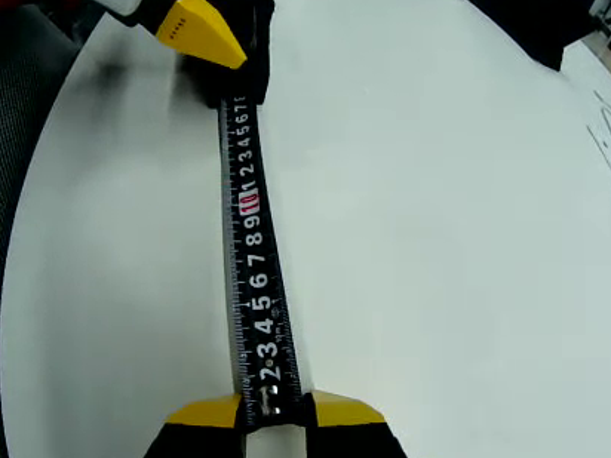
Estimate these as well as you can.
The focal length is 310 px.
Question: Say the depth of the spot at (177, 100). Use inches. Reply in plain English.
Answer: Relative to the camera, the spot at (177, 100) sits at a depth of 7.6 inches.

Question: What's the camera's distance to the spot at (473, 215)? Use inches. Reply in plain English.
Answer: The image puts the spot at (473, 215) at a depth of 6.9 inches.

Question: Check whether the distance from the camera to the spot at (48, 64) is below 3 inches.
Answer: Nope

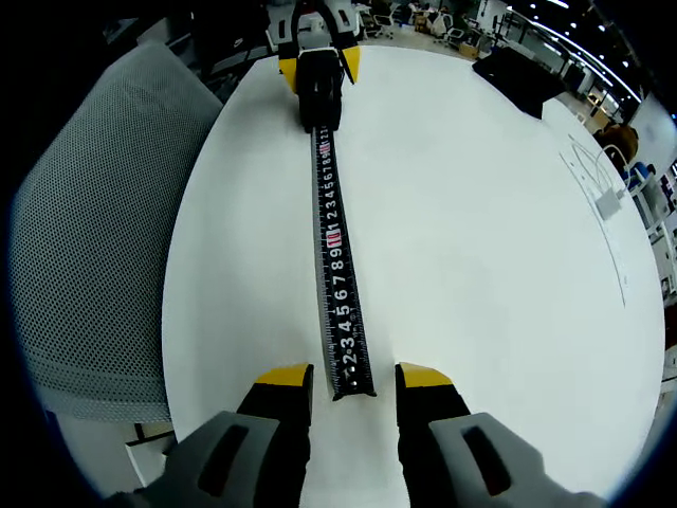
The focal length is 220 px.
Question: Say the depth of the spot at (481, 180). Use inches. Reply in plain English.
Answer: Relative to the camera, the spot at (481, 180) sits at a depth of 7.6 inches.

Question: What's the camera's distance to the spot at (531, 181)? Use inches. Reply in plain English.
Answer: The image puts the spot at (531, 181) at a depth of 7.8 inches.

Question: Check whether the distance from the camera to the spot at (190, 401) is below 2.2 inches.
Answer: Nope

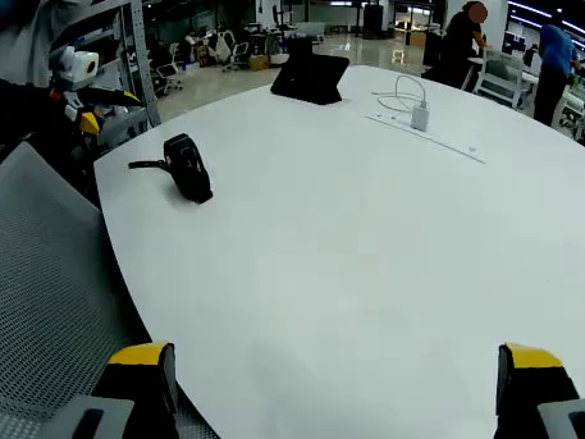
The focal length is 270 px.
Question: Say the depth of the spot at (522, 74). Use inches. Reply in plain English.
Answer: Relative to the camera, the spot at (522, 74) sits at a depth of 72.7 inches.

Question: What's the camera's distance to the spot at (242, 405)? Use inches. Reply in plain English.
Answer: The image puts the spot at (242, 405) at a depth of 7.4 inches.

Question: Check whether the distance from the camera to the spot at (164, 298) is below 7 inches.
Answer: Nope

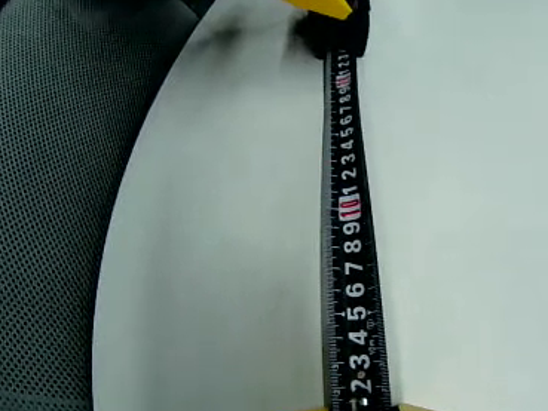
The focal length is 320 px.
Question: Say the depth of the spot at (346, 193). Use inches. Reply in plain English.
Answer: Relative to the camera, the spot at (346, 193) sits at a depth of 5.9 inches.

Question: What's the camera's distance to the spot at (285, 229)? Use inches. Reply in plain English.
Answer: The image puts the spot at (285, 229) at a depth of 6.4 inches.

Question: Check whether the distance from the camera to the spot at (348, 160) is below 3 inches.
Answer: Nope

